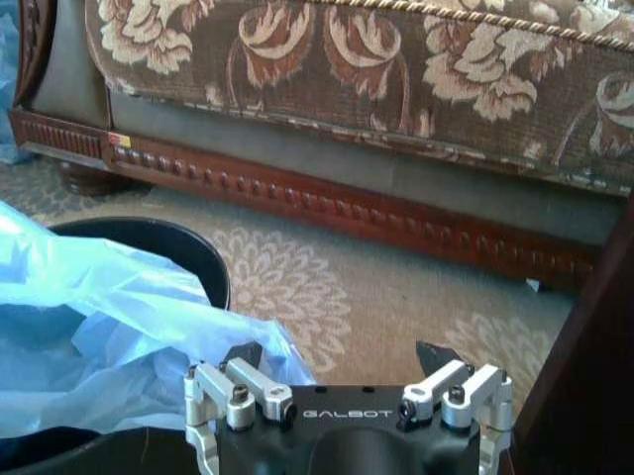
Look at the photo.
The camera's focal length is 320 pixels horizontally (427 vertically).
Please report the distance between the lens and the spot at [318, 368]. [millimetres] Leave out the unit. 575
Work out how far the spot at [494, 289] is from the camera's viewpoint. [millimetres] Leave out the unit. 810
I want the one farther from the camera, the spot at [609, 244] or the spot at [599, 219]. spot at [599, 219]
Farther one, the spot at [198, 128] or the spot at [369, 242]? spot at [369, 242]
